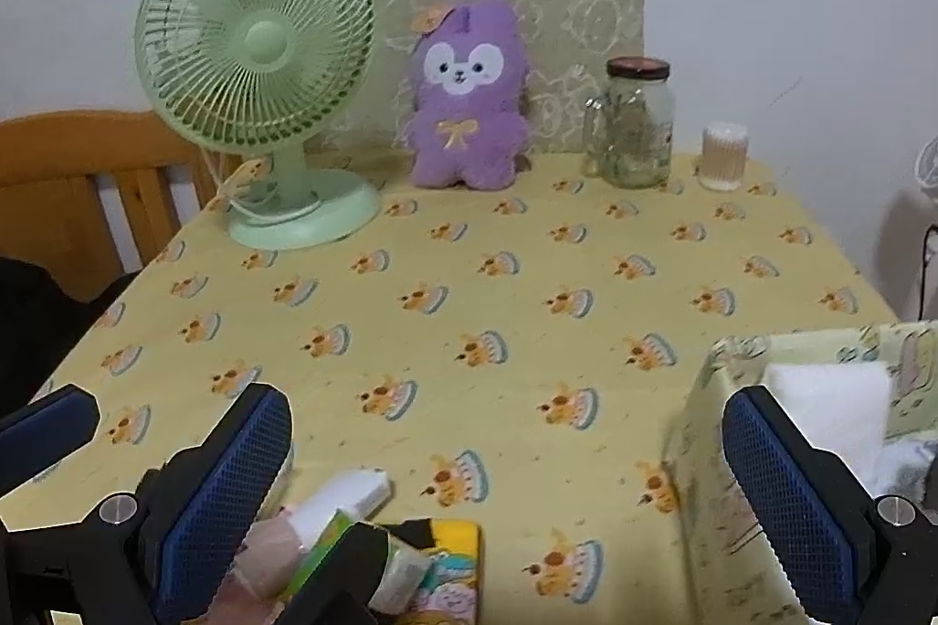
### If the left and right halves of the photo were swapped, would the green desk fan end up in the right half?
yes

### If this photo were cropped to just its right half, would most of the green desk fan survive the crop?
no

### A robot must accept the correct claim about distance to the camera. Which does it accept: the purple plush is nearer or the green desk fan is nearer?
the green desk fan is nearer

